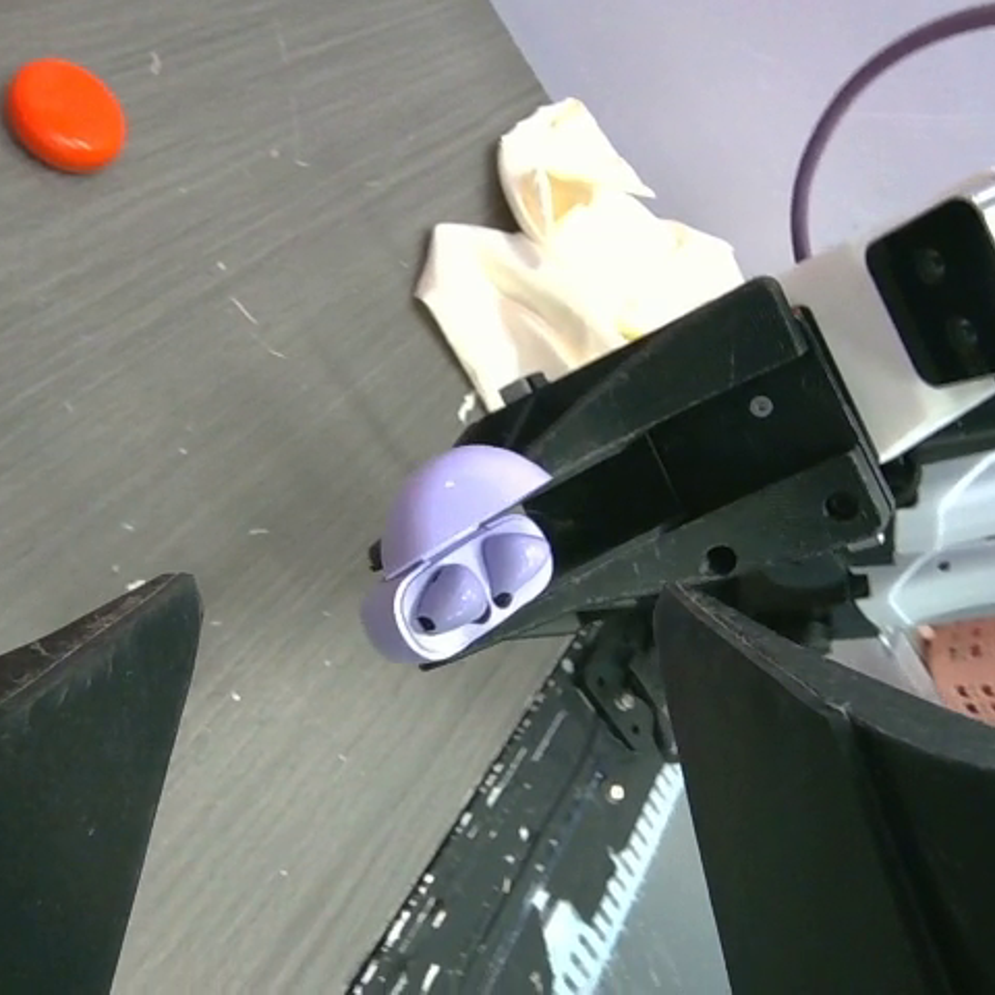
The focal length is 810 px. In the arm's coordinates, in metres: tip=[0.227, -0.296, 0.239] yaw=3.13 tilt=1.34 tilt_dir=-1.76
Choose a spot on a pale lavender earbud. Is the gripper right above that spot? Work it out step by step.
Pale lavender earbud: pixel (450, 602)
Where the gripper would land: (71, 716)
Gap right in the picture ≈ 0.018 m
Gap up in the picture ≈ 0.004 m
Picture right, in the arm's axes = (cos(yaw), sin(yaw)) = (cos(3.13), sin(3.13)) = (-1.000, 0.012)
Picture up, in the arm's axes = (-sin(yaw), cos(yaw)) = (-0.012, -1.000)
Move = gap right × picture right + gap up × picture up = 0.018 × (-1.000, 0.012) + 0.004 × (-0.012, -1.000) = (-0.018, -0.004) m
New position = tip + move = (0.227, -0.296) + (-0.018, -0.004) = (0.209, -0.300) m
Distance to move = √((-0.018)² + (-0.004)²) = 0.018 m
Lined up (within 0.02 m)? 0.018 < 0.02, so yes
